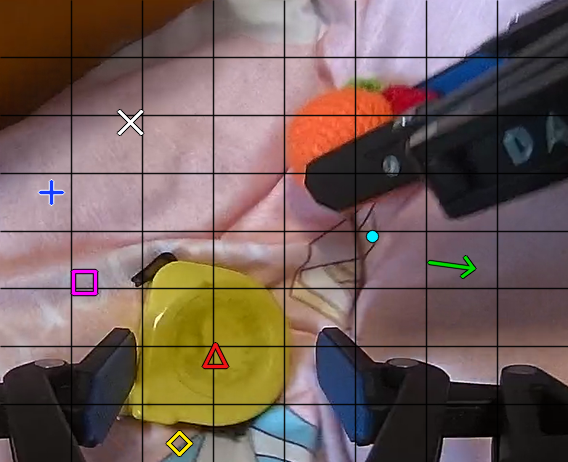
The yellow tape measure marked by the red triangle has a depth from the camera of 16.0 cm.
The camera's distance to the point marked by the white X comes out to 19.6 cm.
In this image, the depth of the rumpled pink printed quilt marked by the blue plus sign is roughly 17.6 cm.
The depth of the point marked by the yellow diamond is 16.0 cm.
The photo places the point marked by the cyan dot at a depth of 21.2 cm.
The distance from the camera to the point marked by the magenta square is 16.6 cm.
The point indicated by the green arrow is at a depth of 17.1 cm.
